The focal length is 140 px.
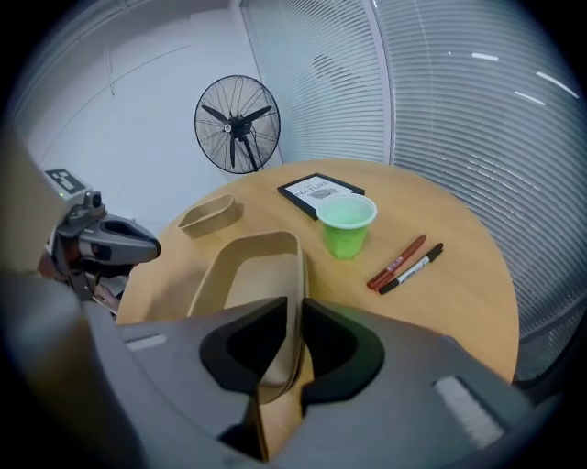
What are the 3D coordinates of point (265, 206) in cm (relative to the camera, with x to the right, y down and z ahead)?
(-8.0, -6.5, 36.6)

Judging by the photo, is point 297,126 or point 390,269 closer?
point 390,269

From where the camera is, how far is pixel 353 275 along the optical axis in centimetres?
17.3

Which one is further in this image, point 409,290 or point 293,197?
point 293,197

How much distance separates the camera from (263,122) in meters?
0.849

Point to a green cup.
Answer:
(347,223)

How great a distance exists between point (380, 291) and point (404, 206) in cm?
21.2

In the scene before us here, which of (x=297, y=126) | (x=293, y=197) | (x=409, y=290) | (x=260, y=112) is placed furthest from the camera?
(x=297, y=126)

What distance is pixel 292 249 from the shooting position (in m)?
0.176

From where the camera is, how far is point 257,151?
1.055 metres

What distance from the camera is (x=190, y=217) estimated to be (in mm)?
363

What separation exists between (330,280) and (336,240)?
5.5 centimetres

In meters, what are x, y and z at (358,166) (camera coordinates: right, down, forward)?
(0.237, -0.243, 0.472)

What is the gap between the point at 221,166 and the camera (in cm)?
108.4

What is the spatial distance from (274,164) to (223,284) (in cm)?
139.8

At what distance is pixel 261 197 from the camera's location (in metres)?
0.416

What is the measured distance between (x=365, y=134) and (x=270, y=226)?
61.8 centimetres

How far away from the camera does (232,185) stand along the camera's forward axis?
60.2 cm
